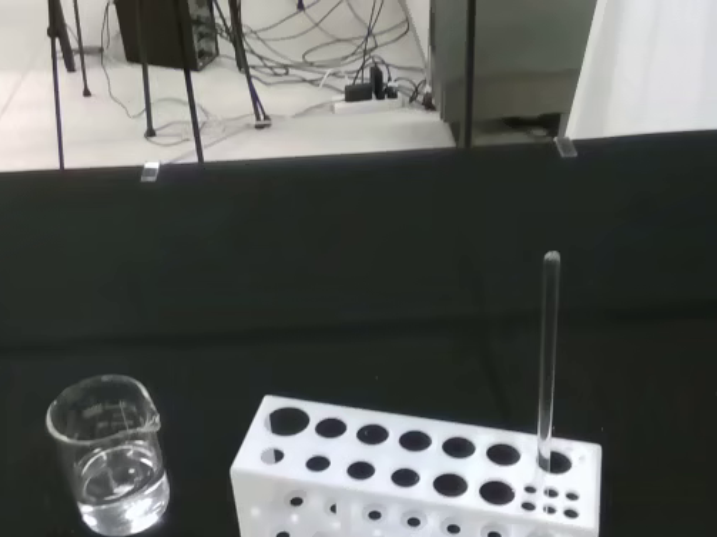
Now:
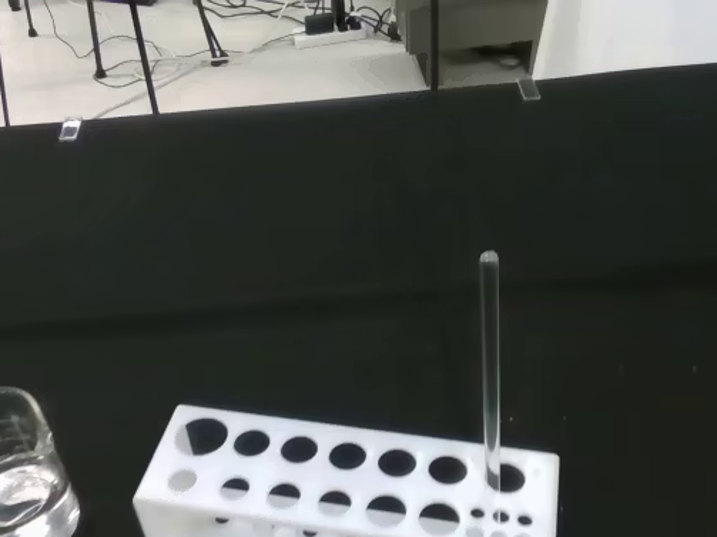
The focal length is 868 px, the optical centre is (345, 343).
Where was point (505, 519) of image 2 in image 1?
[554, 494]
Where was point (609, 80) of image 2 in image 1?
[640, 140]
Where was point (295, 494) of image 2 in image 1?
[370, 470]
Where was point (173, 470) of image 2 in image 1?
[263, 447]
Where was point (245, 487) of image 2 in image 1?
[327, 463]
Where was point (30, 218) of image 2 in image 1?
[117, 246]
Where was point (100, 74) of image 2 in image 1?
[150, 133]
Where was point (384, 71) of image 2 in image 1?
[419, 136]
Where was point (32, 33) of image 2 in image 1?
[86, 93]
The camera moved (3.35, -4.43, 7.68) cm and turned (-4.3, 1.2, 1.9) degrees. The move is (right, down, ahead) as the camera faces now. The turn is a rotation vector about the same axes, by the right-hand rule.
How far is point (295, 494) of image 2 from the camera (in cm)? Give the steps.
Same point in image 1: (370, 470)
Lens distortion: small
With the camera's turn undone = (370, 470) rotated by (4.3, -1.2, -1.9) degrees = (355, 403)
Parallax in y = 403 - 494 = -91 px
Pixels from centre = 403 - 343 = 60 px
Depth = (focal length * move down - pixels from centre * move ahead) / parallax = (868 * (-4.43) - 60 * 7.68) / (-91) = (-3845.24 - 460.8) / (-91) = -4306.04 / (-91) = 47.3 cm
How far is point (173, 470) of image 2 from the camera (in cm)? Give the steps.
Same point in image 1: (263, 447)
Lens distortion: small
With the camera's turn undone = (263, 447) rotated by (4.3, -1.2, -1.9) degrees = (248, 384)
Parallax in y = 384 - 470 = -86 px
Pixels from centre = 384 - 343 = 41 px
Depth = (focal length * move down - pixels from centre * move ahead) / parallax = (868 * (-4.43) - 41 * 7.68) / (-86) = (-3845.24 - 314.88) / (-86) = -4160.12 / (-86) = 48.4 cm
